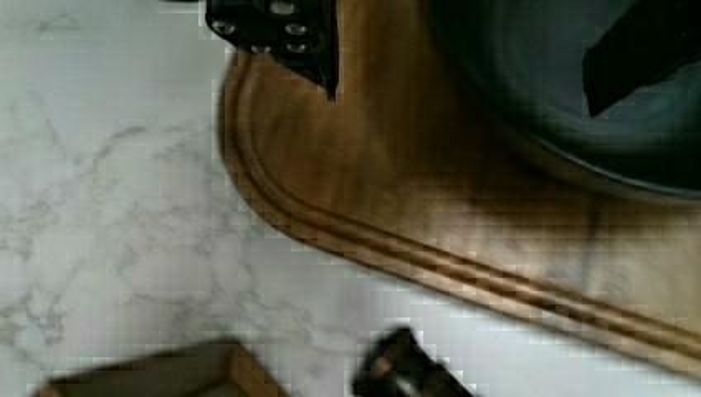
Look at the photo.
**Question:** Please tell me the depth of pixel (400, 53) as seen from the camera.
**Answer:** approximately 0.227 m

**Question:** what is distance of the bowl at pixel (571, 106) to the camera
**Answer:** approximately 0.217 m

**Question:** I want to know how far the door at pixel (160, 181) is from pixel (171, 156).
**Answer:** The camera can't see the door from here.

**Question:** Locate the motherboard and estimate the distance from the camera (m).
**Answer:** I can't see the motherboard here.

